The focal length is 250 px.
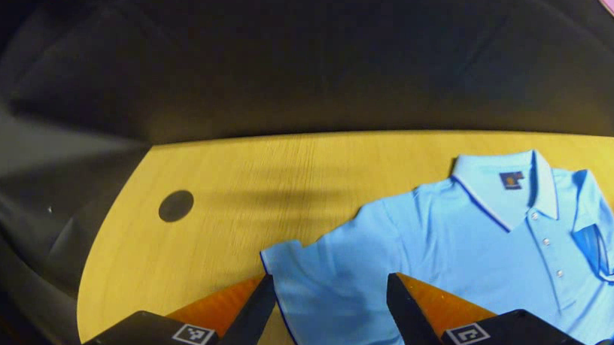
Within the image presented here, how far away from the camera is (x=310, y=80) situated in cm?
23.5

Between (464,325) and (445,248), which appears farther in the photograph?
(445,248)

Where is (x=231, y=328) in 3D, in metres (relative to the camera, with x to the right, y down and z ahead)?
(-0.036, 0.077, 0.081)

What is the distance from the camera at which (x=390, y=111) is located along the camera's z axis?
0.925ft

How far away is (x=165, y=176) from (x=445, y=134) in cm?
42.8

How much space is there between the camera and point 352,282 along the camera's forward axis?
18.4 centimetres

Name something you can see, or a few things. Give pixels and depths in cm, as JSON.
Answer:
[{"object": "light blue polo shirt", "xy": [475, 240], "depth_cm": 18.4}, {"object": "wooden table", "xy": [242, 180], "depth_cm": 30.2}]

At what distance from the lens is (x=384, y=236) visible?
0.208m

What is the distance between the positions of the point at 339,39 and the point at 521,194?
0.288 metres

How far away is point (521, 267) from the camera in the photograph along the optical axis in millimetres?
143

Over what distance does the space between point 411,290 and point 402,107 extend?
0.238 metres

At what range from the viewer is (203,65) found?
0.208m

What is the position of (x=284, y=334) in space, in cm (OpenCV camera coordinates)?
(-2.4, 15.1, 15.6)

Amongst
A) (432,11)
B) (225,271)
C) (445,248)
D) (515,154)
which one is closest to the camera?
(432,11)

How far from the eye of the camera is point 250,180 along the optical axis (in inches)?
11.76

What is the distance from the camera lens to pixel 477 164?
255 mm

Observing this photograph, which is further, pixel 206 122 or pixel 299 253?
pixel 206 122

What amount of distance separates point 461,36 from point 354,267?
0.851 ft
